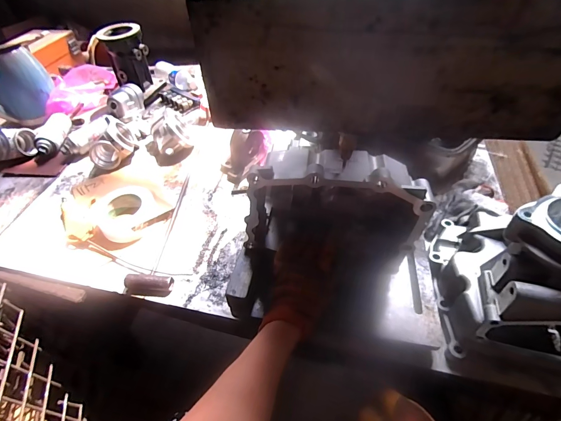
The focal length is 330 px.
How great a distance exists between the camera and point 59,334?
68.3 cm

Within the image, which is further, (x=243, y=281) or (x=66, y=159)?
(x=66, y=159)

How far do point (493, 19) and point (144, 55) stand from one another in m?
0.993

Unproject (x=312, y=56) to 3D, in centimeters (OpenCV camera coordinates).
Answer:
(2.2, -11.1, 24.1)

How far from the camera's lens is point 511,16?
21.2cm

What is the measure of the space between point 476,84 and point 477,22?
4.5cm

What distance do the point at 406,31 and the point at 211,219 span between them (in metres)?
0.516

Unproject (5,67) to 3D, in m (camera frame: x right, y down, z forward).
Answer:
(-0.827, -0.430, 0.895)

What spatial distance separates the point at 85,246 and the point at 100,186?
20.1 centimetres

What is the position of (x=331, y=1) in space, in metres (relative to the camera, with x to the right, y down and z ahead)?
(0.031, -0.133, 0.213)

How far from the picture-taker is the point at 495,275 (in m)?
0.451

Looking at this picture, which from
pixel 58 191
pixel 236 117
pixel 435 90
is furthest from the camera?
pixel 58 191

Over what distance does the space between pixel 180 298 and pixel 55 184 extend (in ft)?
1.612

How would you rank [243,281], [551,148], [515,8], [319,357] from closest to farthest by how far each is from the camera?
[515,8] < [243,281] < [319,357] < [551,148]

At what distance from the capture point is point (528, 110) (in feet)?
0.853

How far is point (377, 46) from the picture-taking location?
0.769 ft

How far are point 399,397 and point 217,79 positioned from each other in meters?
0.452

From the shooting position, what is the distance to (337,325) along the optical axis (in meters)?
0.540

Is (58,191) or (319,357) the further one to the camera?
(58,191)

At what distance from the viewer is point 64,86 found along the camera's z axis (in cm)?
99.0

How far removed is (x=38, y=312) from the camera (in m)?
0.626

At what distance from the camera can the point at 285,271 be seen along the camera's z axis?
18.98 inches
